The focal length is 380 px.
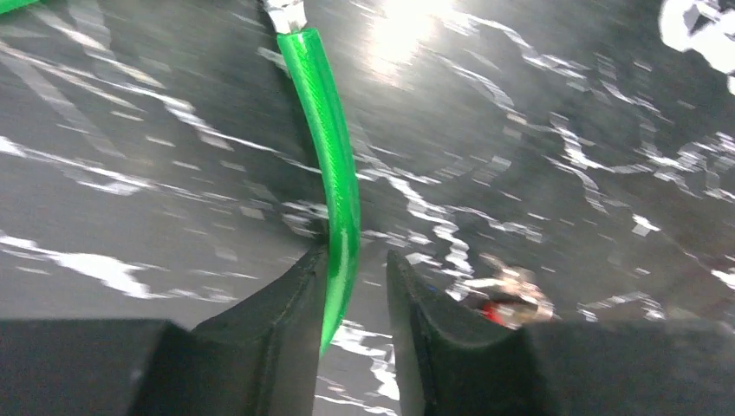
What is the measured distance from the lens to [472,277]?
18.1cm

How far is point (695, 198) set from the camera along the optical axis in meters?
0.19

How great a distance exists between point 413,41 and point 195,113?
0.07m

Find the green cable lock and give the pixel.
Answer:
(334, 147)

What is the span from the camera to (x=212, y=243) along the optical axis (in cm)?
14.0

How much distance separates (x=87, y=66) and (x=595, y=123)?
178mm

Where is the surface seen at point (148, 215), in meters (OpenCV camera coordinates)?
(-0.073, 0.001, 0.129)

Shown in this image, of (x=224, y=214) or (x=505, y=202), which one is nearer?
(x=224, y=214)

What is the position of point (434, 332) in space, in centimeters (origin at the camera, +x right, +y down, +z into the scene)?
(1.4, 2.2, 6.8)

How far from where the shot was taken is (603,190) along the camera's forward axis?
0.17m

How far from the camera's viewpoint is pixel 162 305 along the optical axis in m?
0.15

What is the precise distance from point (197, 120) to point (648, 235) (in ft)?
0.72

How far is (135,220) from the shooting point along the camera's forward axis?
0.423ft

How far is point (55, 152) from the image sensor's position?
0.11 metres

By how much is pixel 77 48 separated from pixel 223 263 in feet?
0.27

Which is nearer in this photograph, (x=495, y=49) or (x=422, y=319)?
(x=422, y=319)

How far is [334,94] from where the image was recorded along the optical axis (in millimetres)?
117

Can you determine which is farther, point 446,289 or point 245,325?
point 446,289
